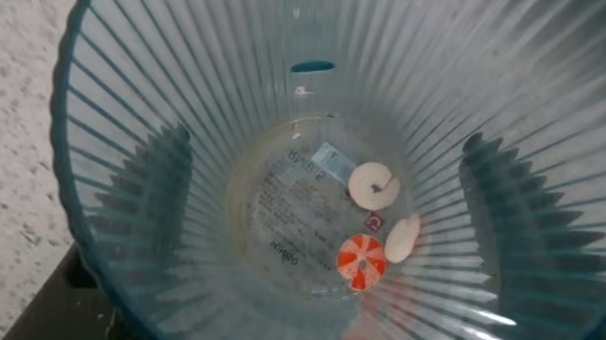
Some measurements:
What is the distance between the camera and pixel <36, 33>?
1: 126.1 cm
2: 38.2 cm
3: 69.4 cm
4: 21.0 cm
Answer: 4
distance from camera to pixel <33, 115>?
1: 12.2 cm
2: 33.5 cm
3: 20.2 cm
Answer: 3
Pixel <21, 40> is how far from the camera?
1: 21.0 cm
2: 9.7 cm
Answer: 1
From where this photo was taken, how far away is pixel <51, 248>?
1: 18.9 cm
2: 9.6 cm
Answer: 1
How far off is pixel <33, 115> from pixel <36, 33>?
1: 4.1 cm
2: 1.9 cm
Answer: 1
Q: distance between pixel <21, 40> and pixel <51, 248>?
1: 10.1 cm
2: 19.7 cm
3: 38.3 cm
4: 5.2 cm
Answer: 1
